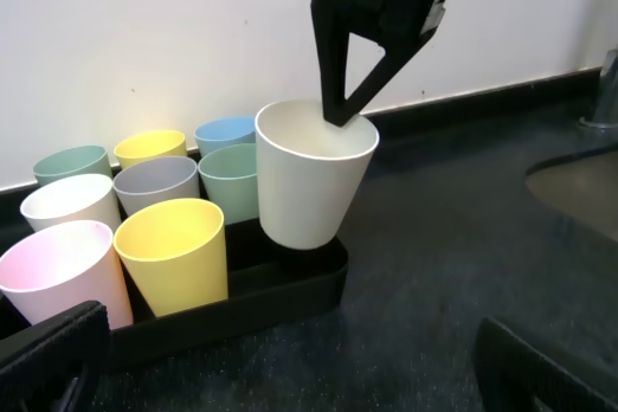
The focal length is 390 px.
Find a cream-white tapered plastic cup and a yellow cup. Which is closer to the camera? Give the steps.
Cream-white tapered plastic cup: pixel (294, 172), depth: about 22.0 cm
Yellow cup: pixel (139, 146), depth: about 43.2 cm
Depths: 22.0 < 43.2
Answer: cream-white tapered plastic cup
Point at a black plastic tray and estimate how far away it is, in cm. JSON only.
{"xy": [296, 294], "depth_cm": 27.4}
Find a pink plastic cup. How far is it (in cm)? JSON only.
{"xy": [68, 246], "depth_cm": 28.3}
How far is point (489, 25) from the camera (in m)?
0.51
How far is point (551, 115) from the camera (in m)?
0.57
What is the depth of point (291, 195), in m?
0.23
